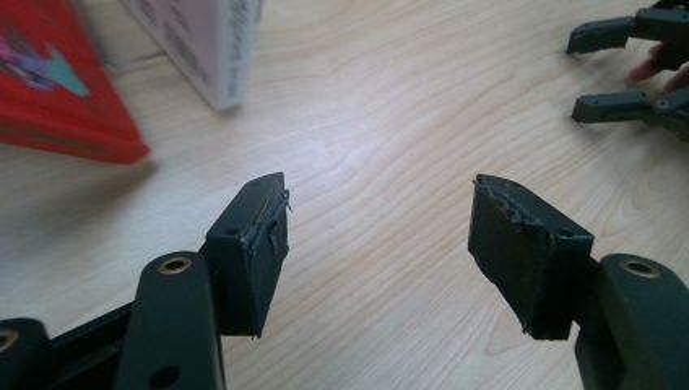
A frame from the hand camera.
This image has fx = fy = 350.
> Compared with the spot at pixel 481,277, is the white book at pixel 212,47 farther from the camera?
no
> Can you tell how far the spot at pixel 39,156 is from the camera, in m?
The depth is 0.148 m.
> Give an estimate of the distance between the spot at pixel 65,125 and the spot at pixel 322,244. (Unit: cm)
11.2 cm
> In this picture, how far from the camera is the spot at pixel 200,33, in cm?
Maybe 13.4 cm.
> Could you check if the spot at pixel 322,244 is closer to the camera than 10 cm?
no
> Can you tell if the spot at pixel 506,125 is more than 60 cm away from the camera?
no
